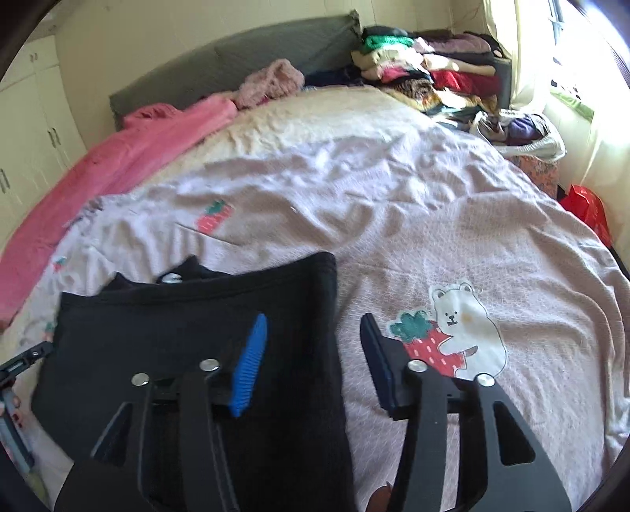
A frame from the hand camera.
Less than 50 cm between the lens and the stacked clothes at (425,67)? Answer: no
how far past pixel (374,155) is pixel (254,130), depth-wise
Measure in centimetres. Answer: 32.4
At what distance from the camera does pixel (188,261) appear (centimetres)? Answer: 23.6
Between pixel (201,377) and pixel (297,244), which is at greater depth? Answer: pixel (297,244)
